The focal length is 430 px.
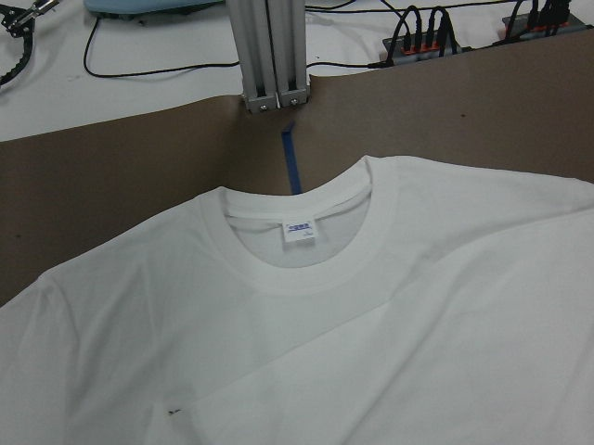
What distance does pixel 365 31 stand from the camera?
624 millimetres

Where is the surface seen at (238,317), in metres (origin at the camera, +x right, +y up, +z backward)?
(-0.053, -0.086, -0.381)

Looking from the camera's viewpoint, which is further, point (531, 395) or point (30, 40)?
point (30, 40)

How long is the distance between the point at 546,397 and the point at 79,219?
44.8cm

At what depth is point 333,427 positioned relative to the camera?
34.5 cm

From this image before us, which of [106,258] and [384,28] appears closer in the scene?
[106,258]

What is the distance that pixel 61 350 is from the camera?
0.378m

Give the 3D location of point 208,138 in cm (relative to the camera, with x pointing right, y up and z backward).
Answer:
(-9.4, 8.7, -45.1)

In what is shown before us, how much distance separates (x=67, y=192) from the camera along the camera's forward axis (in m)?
0.436

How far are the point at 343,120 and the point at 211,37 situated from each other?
0.309 meters

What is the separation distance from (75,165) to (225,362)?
259 mm

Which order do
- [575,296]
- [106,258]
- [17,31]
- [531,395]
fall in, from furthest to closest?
[17,31] → [106,258] → [575,296] → [531,395]

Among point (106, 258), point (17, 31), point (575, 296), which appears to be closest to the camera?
point (575, 296)

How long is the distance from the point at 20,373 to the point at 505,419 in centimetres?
40.9

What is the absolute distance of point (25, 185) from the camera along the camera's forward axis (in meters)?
0.441

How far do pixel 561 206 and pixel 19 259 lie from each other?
51.8 cm

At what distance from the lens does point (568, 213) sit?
39.8 centimetres

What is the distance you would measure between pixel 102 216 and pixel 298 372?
0.243 meters

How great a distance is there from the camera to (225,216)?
0.417 meters

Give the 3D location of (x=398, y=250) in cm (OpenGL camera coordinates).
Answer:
(9.3, -2.7, -39.7)

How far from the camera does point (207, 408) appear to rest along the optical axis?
1.165 ft

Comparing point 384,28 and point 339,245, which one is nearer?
point 339,245

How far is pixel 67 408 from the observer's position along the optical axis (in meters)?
0.360
